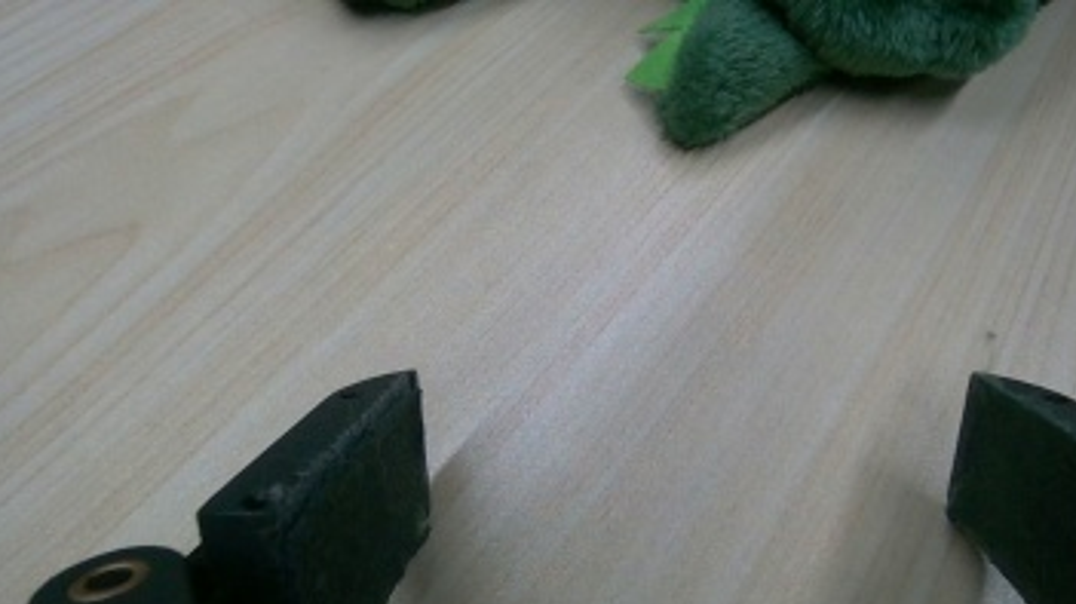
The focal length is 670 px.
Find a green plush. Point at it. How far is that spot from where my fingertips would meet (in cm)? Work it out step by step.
Where the fingertips would meet: at (688, 412), depth ≈ 11.4 cm
Green plush: at (743, 53), depth ≈ 12.9 cm
Ahead = object depth - fingertip depth = 12.9 - 11.4 = 1.5 cm
Right of the fingertips ≈ 1.2 cm
Down from the fingertips ≈ -6.9 cm
Total distance = √(ahead² + right² + down²) = √(1.5² + 1.2² + (-6.9)²) = 7.2 cm
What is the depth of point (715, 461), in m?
0.108
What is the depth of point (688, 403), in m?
0.112
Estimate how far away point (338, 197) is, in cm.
13.3
